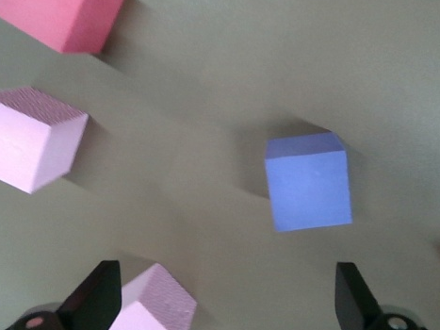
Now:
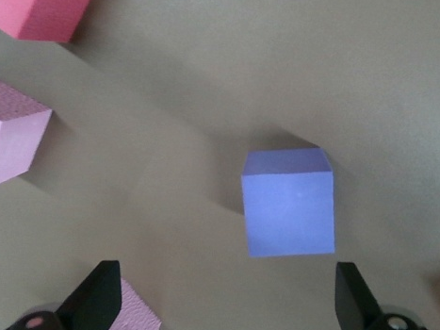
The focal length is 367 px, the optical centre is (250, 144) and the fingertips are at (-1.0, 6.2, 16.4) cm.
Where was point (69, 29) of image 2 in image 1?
[101, 41]
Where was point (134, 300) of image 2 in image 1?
[170, 282]
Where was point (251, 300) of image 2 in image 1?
[278, 274]
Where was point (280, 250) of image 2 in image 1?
[303, 224]
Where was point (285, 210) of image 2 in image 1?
[306, 187]
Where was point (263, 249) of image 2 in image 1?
[287, 224]
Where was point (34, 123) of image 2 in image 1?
[74, 126]
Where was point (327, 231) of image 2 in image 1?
[343, 204]
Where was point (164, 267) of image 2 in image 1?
[196, 250]
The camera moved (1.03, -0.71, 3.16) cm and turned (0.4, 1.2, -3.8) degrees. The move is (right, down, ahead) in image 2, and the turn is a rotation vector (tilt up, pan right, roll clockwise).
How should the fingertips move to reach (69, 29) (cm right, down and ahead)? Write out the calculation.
In image 1: (101, 41)
Lens distortion: small
With the camera's turn undone = (101, 41) rotated by (-0.4, -1.2, 3.8) degrees = (99, 33)
Shift in x = 99 − 69 = 30 px
Pixels from centre = 99 − 250 = -151 px
Depth = (focal length × move right − pixels from centre × move ahead) / shift = (367 × 1.03 − (-151) × 3.16) / 30 = (378.01 − (-477.16)) / 30 = 855.17 / 30 = 28.5 cm
Right of the camera ≈ -14.3 cm
Down from the camera ≈ -9.0 cm
Offset = (right, down, depth) − fingertips = (-14.3, -9.0, 28.5) − (-1.0, 6.2, 16.4) = (-13.3, -15.2, 12.1) cm
Between the fingers? no
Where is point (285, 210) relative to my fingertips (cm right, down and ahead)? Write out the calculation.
In image 1: (306, 187)
Lens distortion: small
With the camera's turn undone = (306, 187) rotated by (-0.4, -1.2, 3.8) degrees = (295, 193)
Shift in y = 193 − 210 = -17 px
Pixels from centre = 193 − 144 = 49 px
Depth = (focal length × move down − pixels from centre × move ahead) / shift = (367 × (-0.71) − 49 × 3.16) / (-17) = (-260.57 − 154.84) / (-17) = -415.41 / (-17) = 24.4 cm
Right of the camera = (x − centre x) × depth / focal length = (285 − 250) × 24.4 / 367 = 2.3 cm
Down from the camera = (y − centre y) × depth / focal length = (210 − 144) × 24.4 / 367 = 4.4 cm
Offset = (right, down, depth) − fingertips = (2.3, 4.4, 24.4) − (-1.0, 6.2, 16.4) = (3.3, -1.8, 8.0) cm
Between the fingers? no
